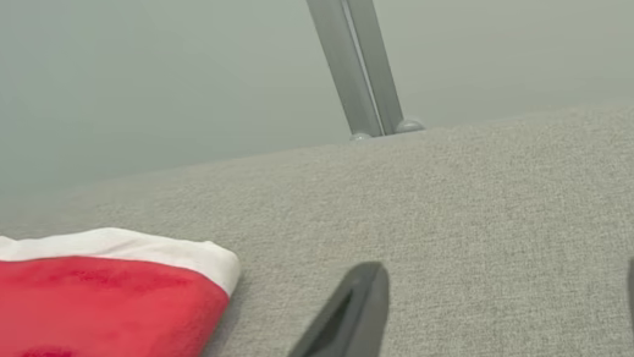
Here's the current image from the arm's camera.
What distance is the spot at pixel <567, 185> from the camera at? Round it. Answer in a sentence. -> Judging by eye, the spot at pixel <567, 185> is 31 cm from the camera.
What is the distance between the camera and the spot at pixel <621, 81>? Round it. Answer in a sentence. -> Seen from the camera, the spot at pixel <621, 81> lies at a depth of 70 cm.
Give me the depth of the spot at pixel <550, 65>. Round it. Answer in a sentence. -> The image puts the spot at pixel <550, 65> at a depth of 72 cm.
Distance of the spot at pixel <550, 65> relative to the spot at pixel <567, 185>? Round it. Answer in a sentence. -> The actual distance between the spot at pixel <567, 185> and the spot at pixel <550, 65> is close to 45 cm.
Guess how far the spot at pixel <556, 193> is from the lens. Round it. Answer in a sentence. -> The camera is separated from the spot at pixel <556, 193> by 31 cm.
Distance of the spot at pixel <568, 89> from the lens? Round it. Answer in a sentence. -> Along the camera's viewing axis, the spot at pixel <568, 89> is 72 cm out.
